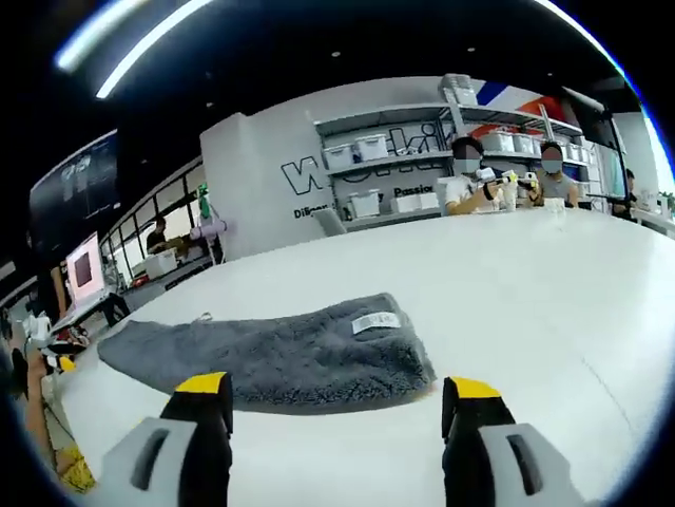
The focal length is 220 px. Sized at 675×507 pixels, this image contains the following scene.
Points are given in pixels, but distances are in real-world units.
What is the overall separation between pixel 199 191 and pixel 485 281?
2.936m

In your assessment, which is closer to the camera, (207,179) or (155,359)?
(155,359)

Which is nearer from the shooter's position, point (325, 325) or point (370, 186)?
point (325, 325)

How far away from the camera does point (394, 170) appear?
2465mm

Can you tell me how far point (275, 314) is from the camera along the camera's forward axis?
37.5cm

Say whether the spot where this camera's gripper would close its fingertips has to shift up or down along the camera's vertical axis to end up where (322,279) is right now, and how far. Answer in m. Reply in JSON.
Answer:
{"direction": "up", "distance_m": 0.039}

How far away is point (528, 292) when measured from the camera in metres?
0.229

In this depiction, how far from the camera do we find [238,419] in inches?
6.22

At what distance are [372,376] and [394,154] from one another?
2.815 meters

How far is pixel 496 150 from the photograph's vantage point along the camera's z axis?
1.794 metres

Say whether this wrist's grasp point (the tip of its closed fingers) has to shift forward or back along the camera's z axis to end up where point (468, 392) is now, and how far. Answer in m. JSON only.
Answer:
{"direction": "back", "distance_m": 0.052}

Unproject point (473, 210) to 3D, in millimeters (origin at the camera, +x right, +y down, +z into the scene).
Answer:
(700, -319, 973)

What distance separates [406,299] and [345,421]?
212 millimetres

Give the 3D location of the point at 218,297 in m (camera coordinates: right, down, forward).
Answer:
(-0.336, 0.071, 0.561)

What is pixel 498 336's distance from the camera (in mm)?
183

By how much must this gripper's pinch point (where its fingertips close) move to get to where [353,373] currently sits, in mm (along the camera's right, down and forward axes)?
(1, 28, 42)

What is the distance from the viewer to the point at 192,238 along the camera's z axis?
206.8cm

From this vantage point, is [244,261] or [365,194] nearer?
[244,261]

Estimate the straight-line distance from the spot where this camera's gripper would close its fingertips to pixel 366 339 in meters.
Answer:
0.084

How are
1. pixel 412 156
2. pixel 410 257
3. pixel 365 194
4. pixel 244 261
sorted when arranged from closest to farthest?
pixel 410 257 < pixel 244 261 < pixel 412 156 < pixel 365 194

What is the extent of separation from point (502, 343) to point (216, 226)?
2.734 metres

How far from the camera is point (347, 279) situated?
0.468 meters

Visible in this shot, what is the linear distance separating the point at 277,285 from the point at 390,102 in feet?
9.389

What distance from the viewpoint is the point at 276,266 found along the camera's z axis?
29.70 inches

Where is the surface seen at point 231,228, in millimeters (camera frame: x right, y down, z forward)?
(-1443, -586, 2725)

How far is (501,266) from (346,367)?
0.345 meters

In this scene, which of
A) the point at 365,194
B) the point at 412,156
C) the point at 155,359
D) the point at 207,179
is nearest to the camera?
the point at 155,359
